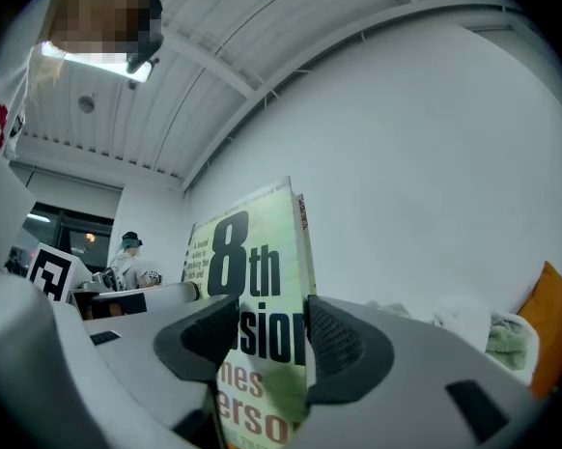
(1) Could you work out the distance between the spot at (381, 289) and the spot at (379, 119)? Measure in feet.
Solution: 3ft
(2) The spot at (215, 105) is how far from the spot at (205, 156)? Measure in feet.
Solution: 2ft
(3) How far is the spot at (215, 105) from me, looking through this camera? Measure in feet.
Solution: 4ft
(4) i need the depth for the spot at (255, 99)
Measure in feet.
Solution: 4ft
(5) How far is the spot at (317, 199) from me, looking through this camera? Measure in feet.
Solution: 3ft
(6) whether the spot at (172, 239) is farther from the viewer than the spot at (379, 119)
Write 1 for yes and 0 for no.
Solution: 1
